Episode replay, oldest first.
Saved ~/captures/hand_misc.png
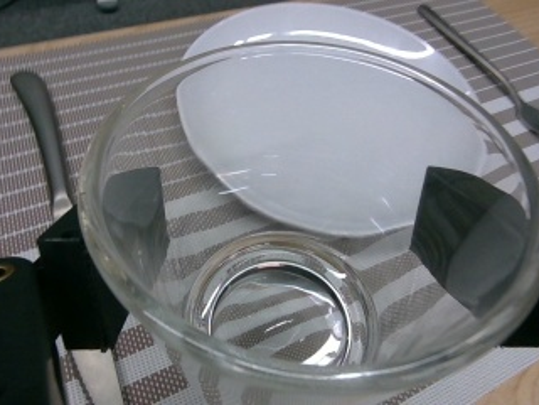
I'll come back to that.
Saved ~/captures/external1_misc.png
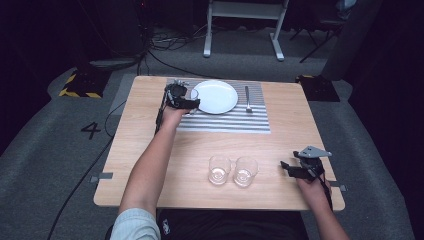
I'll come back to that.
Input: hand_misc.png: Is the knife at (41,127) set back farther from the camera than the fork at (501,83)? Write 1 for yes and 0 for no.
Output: 0
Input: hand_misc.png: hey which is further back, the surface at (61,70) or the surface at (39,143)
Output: Probably the surface at (61,70).
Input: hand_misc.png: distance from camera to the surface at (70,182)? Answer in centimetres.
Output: Roughly 20.1 centimeters from the viewpoint.
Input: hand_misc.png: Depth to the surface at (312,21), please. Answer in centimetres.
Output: The surface at (312,21) sits about 28.5 centimeters away.
